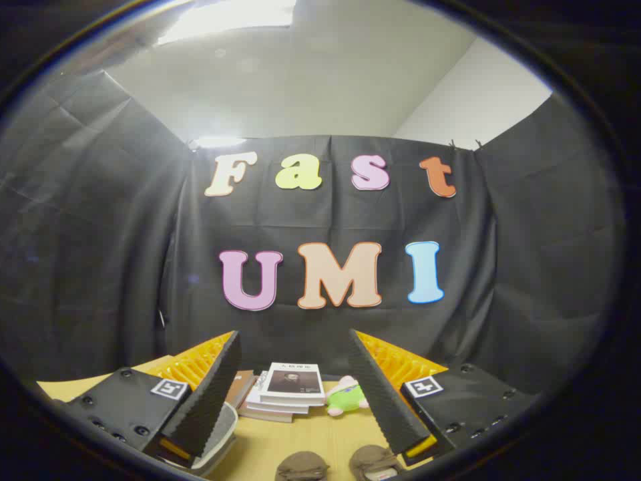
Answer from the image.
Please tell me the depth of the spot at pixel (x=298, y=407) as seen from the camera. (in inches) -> 15.4 inches
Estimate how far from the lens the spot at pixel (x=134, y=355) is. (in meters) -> 0.574 meters
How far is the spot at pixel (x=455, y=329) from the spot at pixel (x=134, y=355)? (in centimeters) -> 146.9 centimeters
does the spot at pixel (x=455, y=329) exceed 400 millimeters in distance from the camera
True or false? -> true
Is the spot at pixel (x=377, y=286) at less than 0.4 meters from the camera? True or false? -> false
